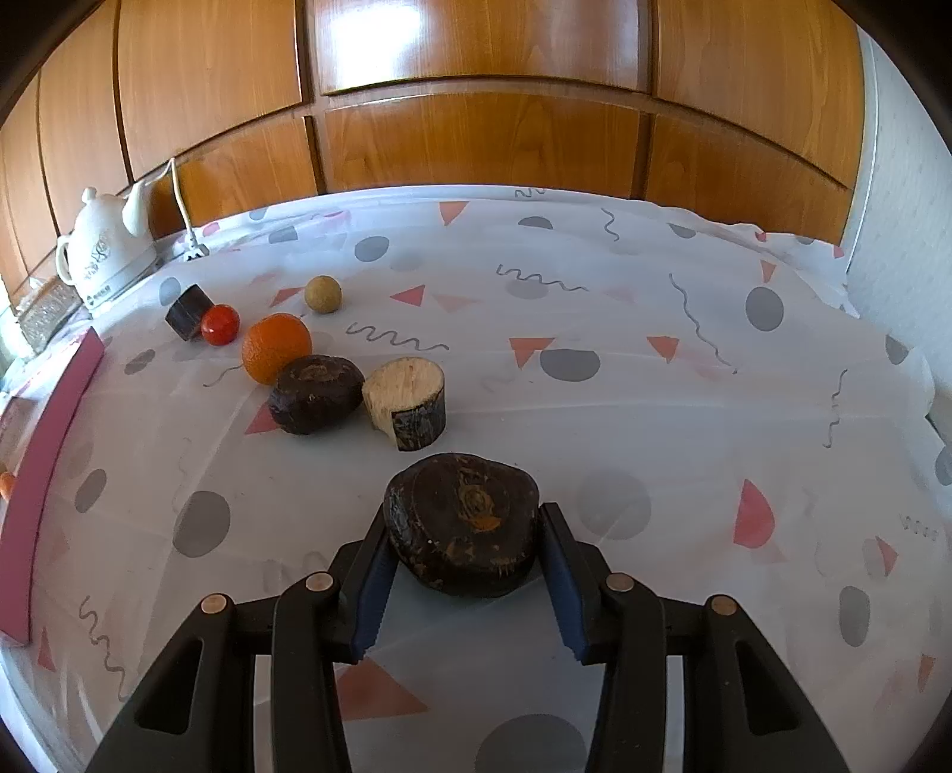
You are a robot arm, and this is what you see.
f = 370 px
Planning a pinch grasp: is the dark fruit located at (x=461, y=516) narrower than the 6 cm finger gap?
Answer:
yes
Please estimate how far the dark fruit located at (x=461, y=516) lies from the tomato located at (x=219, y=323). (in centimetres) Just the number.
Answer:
20.7
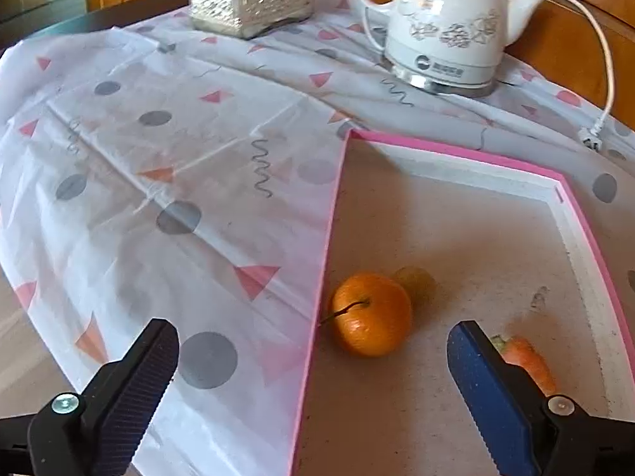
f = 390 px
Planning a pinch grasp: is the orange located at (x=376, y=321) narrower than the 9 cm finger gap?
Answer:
yes
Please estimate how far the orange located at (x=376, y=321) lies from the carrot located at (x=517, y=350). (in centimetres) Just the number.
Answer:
8.0
